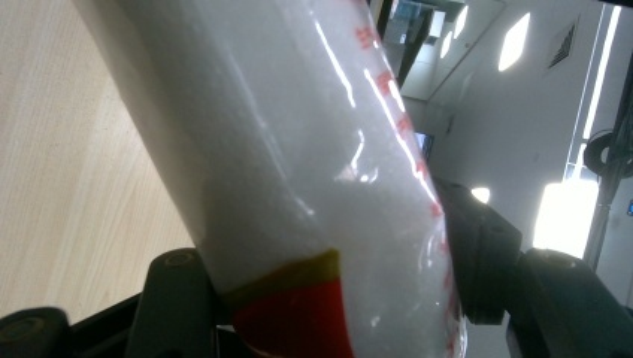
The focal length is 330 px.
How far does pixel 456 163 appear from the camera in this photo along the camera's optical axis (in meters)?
3.373

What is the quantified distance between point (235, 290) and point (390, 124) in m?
0.047

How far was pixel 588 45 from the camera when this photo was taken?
2.242 m

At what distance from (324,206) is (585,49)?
3025 millimetres

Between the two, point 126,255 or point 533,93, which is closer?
point 126,255

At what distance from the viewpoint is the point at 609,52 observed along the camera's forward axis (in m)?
2.140

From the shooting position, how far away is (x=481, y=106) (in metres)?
3.140

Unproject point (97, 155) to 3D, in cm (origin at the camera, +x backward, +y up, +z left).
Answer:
(-24.2, 1.7, 16.4)

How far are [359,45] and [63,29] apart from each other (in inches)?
8.45

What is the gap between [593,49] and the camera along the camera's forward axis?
7.220 ft

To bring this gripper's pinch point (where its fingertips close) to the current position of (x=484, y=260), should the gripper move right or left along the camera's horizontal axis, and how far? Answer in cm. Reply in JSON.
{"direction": "right", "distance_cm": 2.9}

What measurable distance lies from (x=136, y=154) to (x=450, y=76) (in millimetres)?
3882

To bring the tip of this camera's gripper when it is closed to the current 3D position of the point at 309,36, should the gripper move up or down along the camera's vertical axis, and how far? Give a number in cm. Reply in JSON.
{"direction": "up", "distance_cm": 3.2}

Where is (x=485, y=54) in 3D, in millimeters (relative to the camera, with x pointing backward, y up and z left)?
(-3265, 1261, -1721)

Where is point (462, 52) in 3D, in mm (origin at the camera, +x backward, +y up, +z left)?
(-3559, 1390, -1611)

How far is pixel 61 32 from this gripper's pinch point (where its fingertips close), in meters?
0.202

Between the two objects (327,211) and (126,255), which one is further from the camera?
(126,255)

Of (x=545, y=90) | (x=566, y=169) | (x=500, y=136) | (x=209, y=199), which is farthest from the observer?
(x=500, y=136)

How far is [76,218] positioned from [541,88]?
10.128 feet

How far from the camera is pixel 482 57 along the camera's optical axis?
330.4cm

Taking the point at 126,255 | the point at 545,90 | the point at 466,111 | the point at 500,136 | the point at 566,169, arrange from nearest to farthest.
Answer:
the point at 126,255
the point at 566,169
the point at 545,90
the point at 500,136
the point at 466,111

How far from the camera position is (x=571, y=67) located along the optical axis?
7.619 ft

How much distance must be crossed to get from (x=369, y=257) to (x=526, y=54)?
3397 millimetres

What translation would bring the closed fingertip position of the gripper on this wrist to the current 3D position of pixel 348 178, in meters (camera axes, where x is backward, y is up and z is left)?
(0.047, 0.007, 0.002)

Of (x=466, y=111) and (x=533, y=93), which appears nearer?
(x=533, y=93)

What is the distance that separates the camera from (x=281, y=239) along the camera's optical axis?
0.064 meters

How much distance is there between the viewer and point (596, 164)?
5.121 ft
